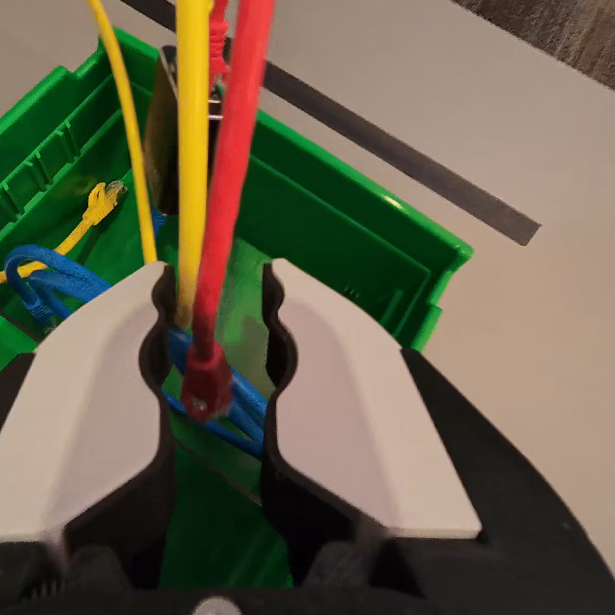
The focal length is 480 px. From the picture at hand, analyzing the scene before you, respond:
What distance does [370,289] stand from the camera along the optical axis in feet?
0.944

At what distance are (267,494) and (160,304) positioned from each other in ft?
0.175

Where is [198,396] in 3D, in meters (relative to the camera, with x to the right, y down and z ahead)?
(-0.034, 0.026, 0.139)

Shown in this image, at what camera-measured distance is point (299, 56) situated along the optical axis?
14.82 inches

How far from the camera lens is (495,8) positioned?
60.07 inches

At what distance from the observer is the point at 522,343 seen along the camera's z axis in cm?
34.7

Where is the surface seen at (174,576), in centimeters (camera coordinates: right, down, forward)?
(-7.3, 14.2, 24.8)

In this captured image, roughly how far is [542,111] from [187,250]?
39.3 centimetres

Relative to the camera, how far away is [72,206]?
26.9 centimetres

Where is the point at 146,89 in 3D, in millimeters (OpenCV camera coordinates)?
(-89, -118, 244)

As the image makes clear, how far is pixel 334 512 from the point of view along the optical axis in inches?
2.69

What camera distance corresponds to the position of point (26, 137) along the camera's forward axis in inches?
8.19

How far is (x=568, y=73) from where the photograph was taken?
0.435 metres

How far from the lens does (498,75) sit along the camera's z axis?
0.418 m
